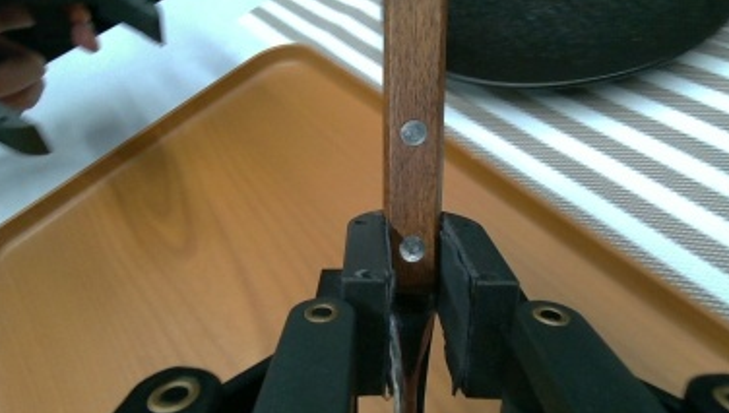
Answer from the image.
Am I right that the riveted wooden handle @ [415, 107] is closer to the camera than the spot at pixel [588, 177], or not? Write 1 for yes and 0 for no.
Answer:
1
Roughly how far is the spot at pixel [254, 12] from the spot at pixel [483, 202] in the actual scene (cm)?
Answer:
Around 29.0 centimeters
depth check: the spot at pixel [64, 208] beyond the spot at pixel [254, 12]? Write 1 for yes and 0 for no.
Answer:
0
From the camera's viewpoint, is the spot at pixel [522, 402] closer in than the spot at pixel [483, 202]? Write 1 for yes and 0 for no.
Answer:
1
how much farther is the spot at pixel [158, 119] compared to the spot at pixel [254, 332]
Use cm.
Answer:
Around 12.8 centimeters
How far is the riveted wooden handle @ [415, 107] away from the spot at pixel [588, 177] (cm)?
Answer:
Around 15.2 centimeters
